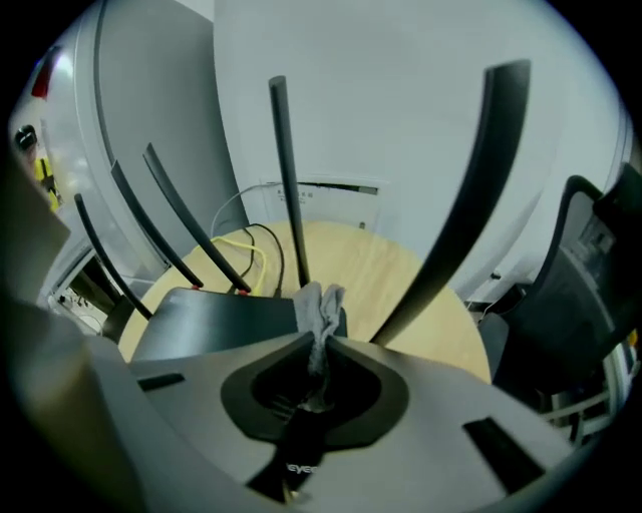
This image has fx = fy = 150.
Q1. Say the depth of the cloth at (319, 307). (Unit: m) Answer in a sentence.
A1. From the viewpoint of this photo, the cloth at (319, 307) is 0.120 m away.

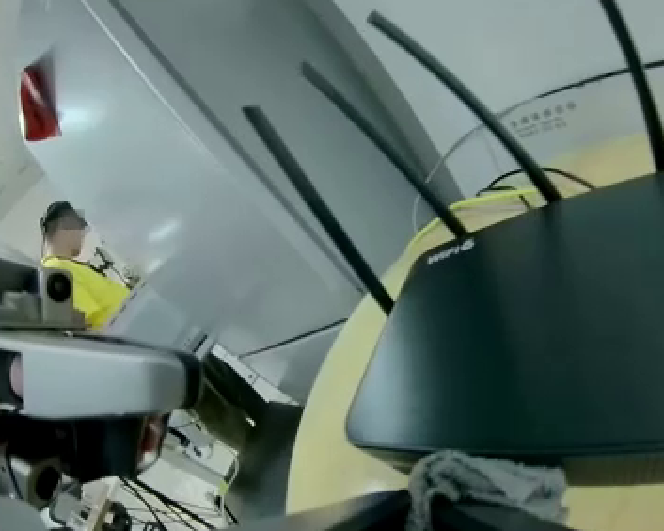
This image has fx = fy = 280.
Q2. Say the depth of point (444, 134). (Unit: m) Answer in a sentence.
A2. From the viewpoint of this photo, point (444, 134) is 0.488 m away.

